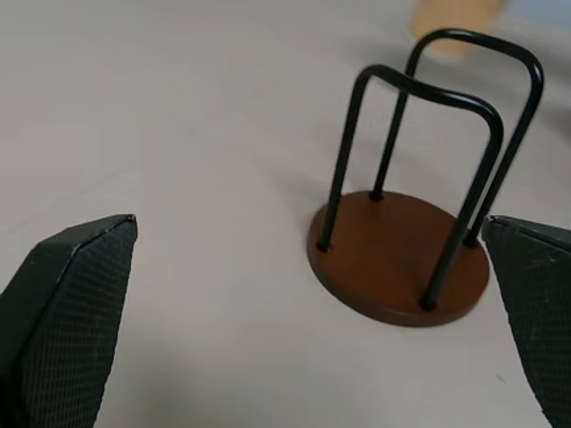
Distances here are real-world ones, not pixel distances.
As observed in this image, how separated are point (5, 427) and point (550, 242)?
0.267 ft

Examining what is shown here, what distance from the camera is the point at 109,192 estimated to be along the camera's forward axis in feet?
1.03

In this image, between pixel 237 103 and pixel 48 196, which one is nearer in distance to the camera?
pixel 48 196

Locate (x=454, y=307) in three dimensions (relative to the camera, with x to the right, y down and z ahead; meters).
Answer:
(0.080, 0.045, 0.256)

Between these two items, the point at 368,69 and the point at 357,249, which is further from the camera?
the point at 357,249

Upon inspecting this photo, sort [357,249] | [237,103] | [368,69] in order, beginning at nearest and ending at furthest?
[368,69]
[357,249]
[237,103]

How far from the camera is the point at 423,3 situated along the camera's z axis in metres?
0.41

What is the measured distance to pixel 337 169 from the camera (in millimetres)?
245

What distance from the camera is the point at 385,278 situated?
0.27m

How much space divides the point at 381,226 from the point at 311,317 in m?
0.07

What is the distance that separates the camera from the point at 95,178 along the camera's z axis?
323 millimetres

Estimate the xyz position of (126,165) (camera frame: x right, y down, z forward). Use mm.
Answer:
(-105, -32, 337)

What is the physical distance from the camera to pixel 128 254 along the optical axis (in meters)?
0.10

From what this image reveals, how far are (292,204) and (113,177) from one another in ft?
0.38

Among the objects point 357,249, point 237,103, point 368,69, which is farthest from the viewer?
point 237,103

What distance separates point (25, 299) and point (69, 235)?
0.057 feet

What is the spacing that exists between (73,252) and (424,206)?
0.27 m

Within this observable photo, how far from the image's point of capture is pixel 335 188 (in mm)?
252

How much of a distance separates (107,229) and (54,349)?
28 mm

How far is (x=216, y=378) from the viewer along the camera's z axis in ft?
0.73

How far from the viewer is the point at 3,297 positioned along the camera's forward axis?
2.60 inches

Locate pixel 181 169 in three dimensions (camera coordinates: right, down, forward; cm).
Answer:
(-6.8, -2.9, 33.8)
